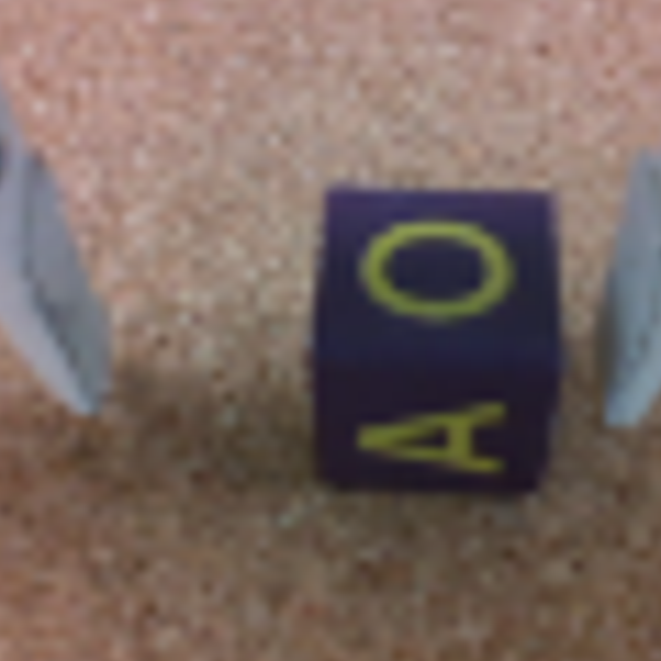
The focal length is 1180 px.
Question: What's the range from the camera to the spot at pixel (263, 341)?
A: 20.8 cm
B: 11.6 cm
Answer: A

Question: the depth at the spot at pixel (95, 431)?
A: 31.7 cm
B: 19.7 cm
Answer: B

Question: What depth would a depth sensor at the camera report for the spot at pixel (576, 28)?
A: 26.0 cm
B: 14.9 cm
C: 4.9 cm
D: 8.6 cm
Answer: A

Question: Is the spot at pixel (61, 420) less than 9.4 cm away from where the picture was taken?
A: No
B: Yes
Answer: A

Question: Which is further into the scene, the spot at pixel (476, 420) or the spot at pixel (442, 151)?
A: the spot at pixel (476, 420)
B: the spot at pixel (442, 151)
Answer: B

